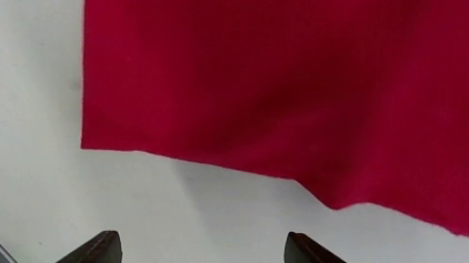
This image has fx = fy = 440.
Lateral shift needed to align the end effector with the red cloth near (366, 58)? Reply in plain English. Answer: The horizontal offset in the image from the tool tip to the red cloth near (366, 58) is 55 millimetres right.
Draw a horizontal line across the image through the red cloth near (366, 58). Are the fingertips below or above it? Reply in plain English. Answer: In the image, the fingertips are below the red cloth near (366, 58).
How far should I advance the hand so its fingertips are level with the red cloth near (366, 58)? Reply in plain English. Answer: Measured along the approach axis, the fingertips are short of the red cloth near (366, 58) by 43 millimetres.
